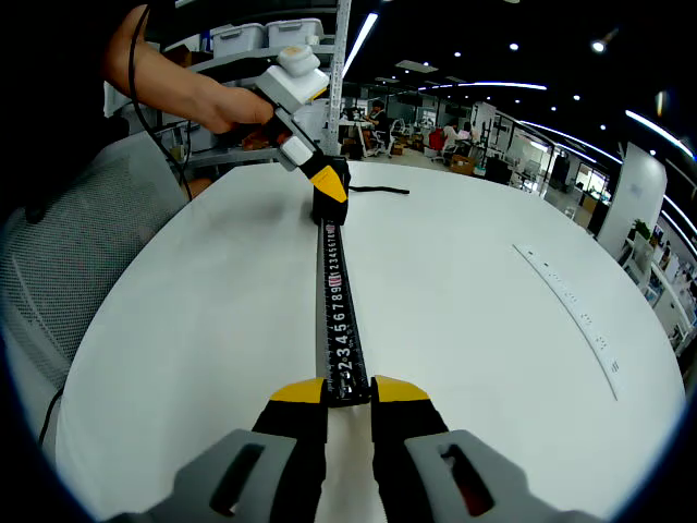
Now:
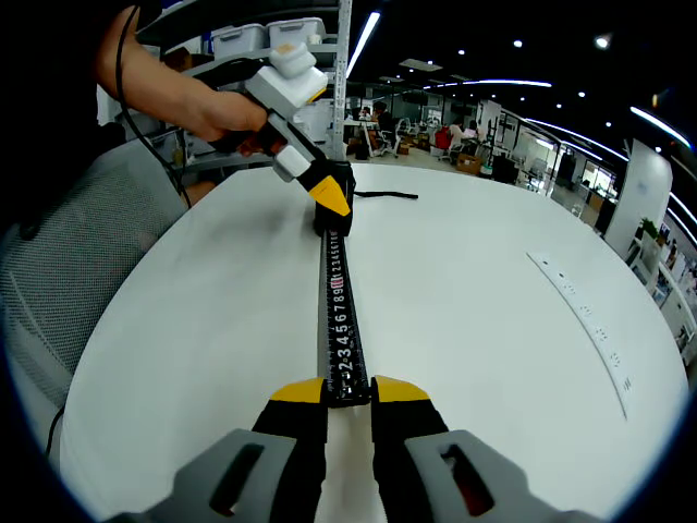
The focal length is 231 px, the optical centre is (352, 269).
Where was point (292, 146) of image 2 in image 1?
[296, 137]
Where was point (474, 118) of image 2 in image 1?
[468, 119]
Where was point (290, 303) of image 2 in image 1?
[291, 280]
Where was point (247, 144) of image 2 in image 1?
[251, 138]
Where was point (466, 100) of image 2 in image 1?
[461, 102]
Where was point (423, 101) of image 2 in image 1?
[417, 102]
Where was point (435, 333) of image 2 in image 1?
[425, 308]
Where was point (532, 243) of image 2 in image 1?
[518, 236]
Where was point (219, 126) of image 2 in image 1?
[229, 119]
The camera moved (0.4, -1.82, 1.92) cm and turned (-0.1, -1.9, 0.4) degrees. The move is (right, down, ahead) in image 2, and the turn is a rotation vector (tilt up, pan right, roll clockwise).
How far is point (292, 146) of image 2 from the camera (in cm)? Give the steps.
Same point in image 1: (296, 137)
Lens distortion: too large to triangulate
Depth by eye ~ 19.9 cm
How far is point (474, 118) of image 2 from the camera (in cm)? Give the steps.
Same point in image 1: (468, 119)
Lens distortion: too large to triangulate
Depth by eye ~ 452.6 cm
